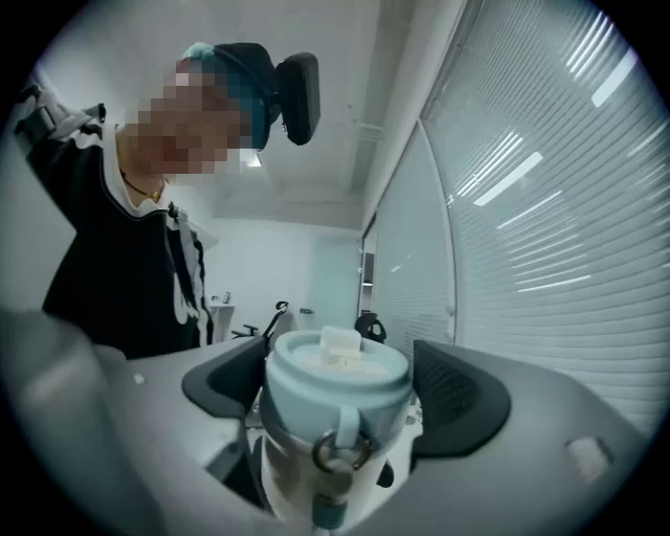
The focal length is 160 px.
Query: How far off is the point at <359, 283> from whoever took this picture in feet? Format: JSON
Result: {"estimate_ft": 8}
Query: How far off is the point at <211, 235> from whoever took this picture in feet? Format: JSON
Result: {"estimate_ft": 9}
Query: How far off is the point at <244, 261> from whoever took this picture in feet? Format: JSON
Result: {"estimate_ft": 8}
